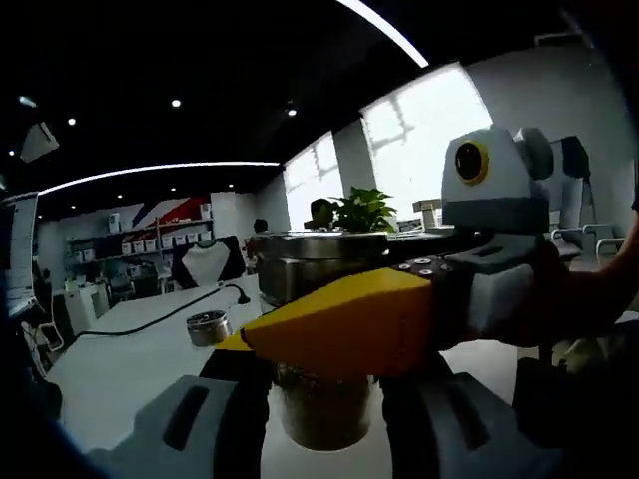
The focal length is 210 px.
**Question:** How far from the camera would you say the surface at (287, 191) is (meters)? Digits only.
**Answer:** 4.510

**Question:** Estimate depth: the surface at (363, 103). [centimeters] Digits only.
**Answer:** 263.5

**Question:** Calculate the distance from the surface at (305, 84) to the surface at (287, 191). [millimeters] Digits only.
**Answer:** 2524

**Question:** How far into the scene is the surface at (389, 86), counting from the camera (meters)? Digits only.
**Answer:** 2.247

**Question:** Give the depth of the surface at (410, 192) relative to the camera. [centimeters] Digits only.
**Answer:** 243.8

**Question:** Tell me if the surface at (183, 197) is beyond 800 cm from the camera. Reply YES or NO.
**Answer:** NO

